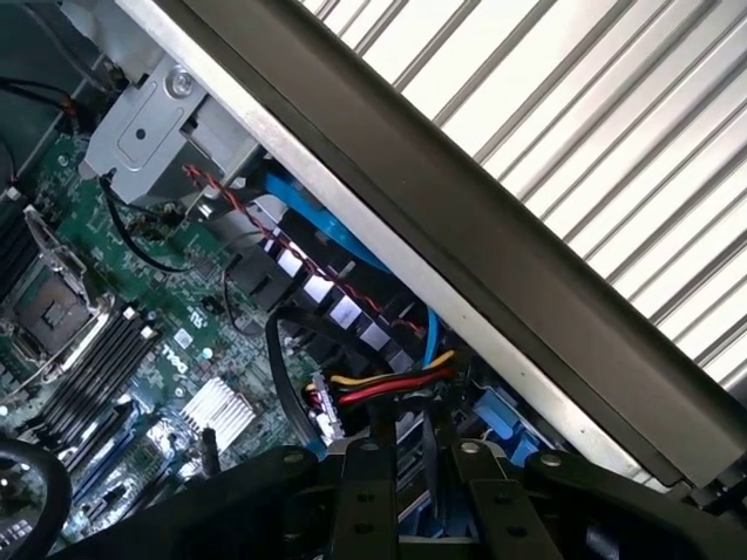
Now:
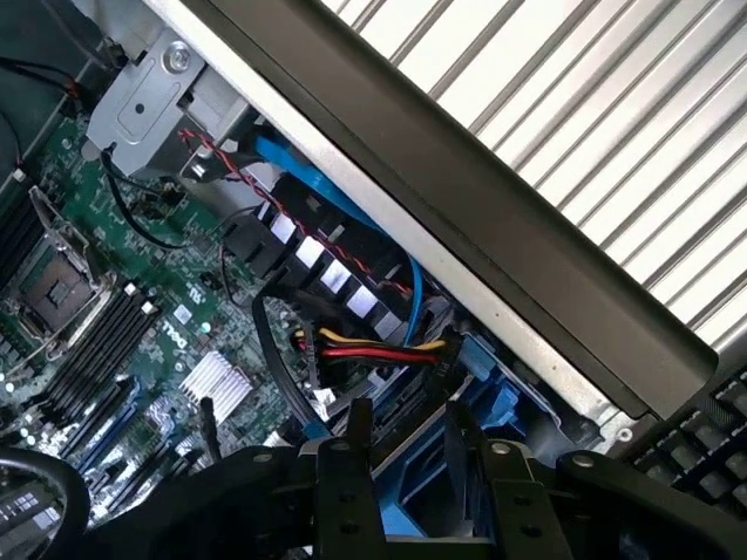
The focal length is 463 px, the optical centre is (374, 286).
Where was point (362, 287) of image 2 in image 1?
[374, 324]
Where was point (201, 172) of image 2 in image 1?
[207, 212]
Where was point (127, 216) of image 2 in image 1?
[125, 237]
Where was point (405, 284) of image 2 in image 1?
[418, 323]
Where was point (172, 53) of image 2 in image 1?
[175, 77]
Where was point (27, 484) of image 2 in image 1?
[21, 510]
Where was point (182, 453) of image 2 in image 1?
[182, 481]
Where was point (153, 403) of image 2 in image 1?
[151, 429]
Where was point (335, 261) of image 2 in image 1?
[346, 297]
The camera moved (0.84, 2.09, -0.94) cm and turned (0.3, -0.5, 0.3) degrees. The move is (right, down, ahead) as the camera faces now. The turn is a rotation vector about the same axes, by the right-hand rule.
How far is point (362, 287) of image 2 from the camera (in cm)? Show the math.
Same point in image 1: (374, 324)
Lens distortion: small
Corrected for the turn = (374, 324) rotated by (-0.3, 0.5, -0.3) degrees = (378, 326)
Parallax in y = 326 - 287 = 39 px
Pixels from centre = 326 - 286 = 40 px
Depth = (focal length * move down - pixels from centre * move ahead) / parallax = (463 * 2.09 - 40 * (-0.94)) / 39 = (967.67 - (-37.6)) / 39 = 1005.27 / 39 = 25.8 cm
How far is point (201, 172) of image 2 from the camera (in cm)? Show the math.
Same point in image 1: (207, 212)
Lens distortion: small
Corrected for the turn = (207, 212) rotated by (-0.3, 0.5, -0.3) degrees = (211, 216)
Parallax in y = 216 - 172 = 44 px
Pixels from centre = 216 - 286 = -70 px
Depth = (focal length * move down - pixels from centre * move ahead) / parallax = (463 * 2.09 - (-70) * (-0.94)) / 44 = (967.67 - 65.8) / 44 = 901.87 / 44 = 20.5 cm
